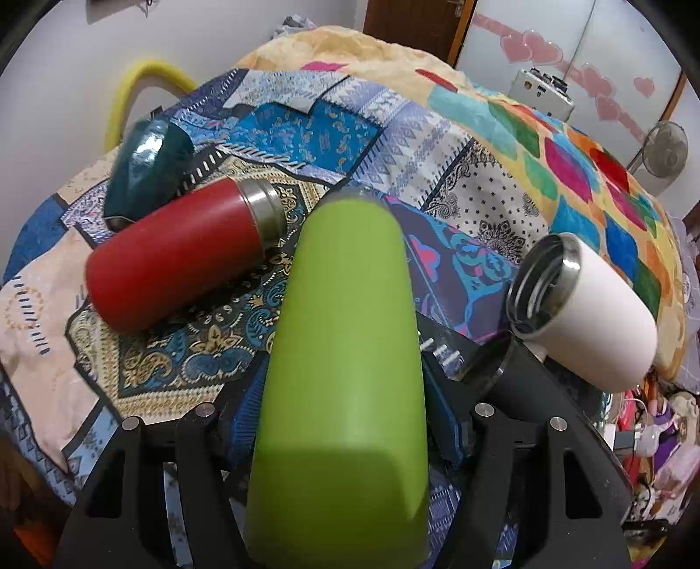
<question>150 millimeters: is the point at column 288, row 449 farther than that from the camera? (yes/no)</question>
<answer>No.</answer>
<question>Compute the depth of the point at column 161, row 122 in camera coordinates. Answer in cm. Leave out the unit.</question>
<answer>15.3</answer>
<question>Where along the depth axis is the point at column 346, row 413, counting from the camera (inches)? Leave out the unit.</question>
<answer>2.9</answer>
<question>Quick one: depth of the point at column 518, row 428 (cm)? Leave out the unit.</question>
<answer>6.6</answer>
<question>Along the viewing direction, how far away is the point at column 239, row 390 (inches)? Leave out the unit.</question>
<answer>3.4</answer>
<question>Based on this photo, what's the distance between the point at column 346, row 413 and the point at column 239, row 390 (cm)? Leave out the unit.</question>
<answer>4.0</answer>
